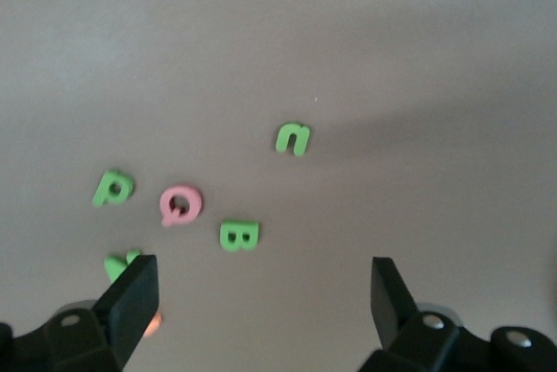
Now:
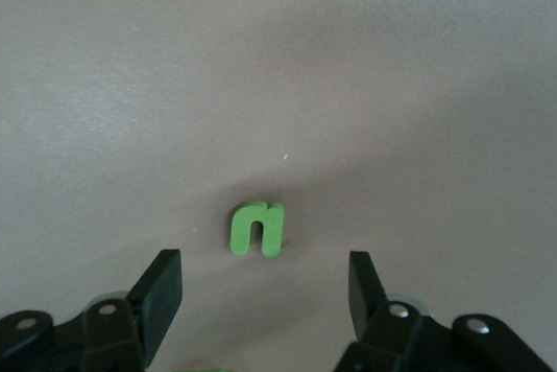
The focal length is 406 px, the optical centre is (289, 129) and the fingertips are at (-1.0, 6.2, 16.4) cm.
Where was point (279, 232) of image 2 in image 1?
[305, 142]
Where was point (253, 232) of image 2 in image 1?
[290, 139]
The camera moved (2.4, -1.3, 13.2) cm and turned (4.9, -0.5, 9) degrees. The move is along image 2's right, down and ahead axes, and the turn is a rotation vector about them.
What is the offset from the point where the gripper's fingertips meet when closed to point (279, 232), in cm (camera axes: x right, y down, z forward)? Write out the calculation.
Match in image 1: (305, 142)
Lens distortion: small
Corrected for the turn = (305, 142) rotated by (-4.9, 0.5, -9) degrees = (313, 174)
Shift in y = 174 - 232 = -58 px
Pixels from centre = 174 - 129 = 45 px
Depth = (focal length · move down - pixels from centre · move ahead) / shift = (406 · (-1.3) - 45 · 13.2) / (-58) = (-527.8 - 594) / (-58) = -1121.8 / (-58) = 19.3 cm
Right of the camera = (x - centre x) · depth / focal length = (279 - 289) · 19.3 / 406 = -0.5 cm
Down from the camera = (y - centre y) · depth / focal length = (232 - 129) · 19.3 / 406 = 4.9 cm
Offset = (right, down, depth) - fingertips = (-0.5, 4.9, 19.3) - (-1.0, 6.2, 16.4) = (0.5, -1.3, 2.9) cm
Between the fingers? no
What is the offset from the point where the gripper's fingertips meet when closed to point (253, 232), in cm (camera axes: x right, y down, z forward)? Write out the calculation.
Match in image 1: (290, 139)
Lens distortion: small
Corrected for the turn = (290, 139) rotated by (-4.9, 0.5, -9) degrees = (298, 173)
Shift in y = 173 - 232 = -59 px
Pixels from centre = 173 - 129 = 44 px
Depth = (focal length · move down - pixels from centre · move ahead) / shift = (406 · (-1.3) - 44 · 13.2) / (-59) = (-527.8 - 580.8) / (-59) = -1108.6 / (-59) = 18.8 cm
Right of the camera = (x - centre x) · depth / focal length = (253 - 289) · 18.8 / 406 = -1.7 cm
Down from the camera = (y - centre y) · depth / focal length = (232 - 129) · 18.8 / 406 = 4.8 cm
Offset = (right, down, depth) - fingertips = (-1.7, 4.8, 18.8) - (-1.0, 6.2, 16.4) = (-0.7, -1.4, 2.4) cm
Between the fingers? no
